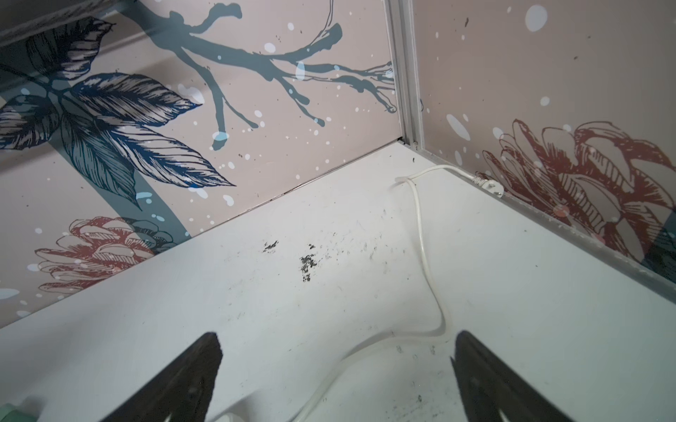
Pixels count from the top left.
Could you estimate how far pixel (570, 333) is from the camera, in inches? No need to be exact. It's roughly 8 in from the lens.
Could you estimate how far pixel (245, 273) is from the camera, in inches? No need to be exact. It's roughly 15 in from the lens.
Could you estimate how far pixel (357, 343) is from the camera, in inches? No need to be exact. It's roughly 10 in from the lens.
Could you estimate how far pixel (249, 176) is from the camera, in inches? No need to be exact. It's roughly 21 in from the lens.
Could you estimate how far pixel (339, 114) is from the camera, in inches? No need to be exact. It's roughly 21 in from the lens.
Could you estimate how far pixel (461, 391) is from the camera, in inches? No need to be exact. It's roughly 3 in from the lens.
